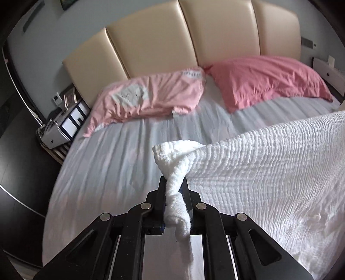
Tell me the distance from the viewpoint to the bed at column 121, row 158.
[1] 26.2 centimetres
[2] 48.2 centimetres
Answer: [2]
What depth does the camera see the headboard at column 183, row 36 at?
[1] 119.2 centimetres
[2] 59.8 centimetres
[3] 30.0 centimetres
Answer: [2]
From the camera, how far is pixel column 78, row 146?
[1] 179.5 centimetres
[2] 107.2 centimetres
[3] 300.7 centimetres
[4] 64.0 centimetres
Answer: [4]
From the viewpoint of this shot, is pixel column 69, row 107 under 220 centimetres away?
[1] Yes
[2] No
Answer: [1]
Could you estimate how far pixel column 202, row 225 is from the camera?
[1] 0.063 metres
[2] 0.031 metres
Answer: [1]
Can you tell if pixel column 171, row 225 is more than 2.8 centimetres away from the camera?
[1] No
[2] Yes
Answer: [2]
